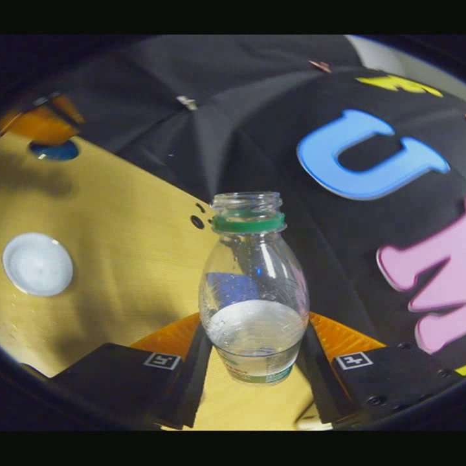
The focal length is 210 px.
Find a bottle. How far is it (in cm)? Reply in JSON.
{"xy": [253, 299], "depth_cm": 9.2}
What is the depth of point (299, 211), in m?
0.502
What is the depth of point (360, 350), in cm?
7.6
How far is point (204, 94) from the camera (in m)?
0.421
